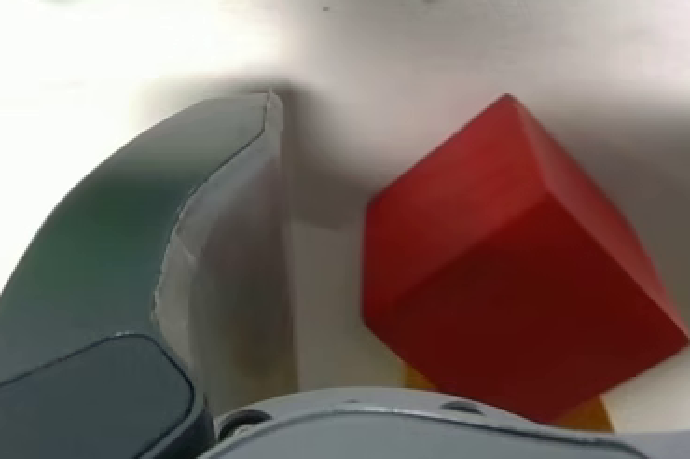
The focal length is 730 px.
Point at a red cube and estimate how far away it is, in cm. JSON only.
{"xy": [511, 284], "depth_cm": 11.9}
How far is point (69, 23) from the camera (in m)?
0.149
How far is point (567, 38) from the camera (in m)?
0.138
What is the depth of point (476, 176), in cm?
13.1
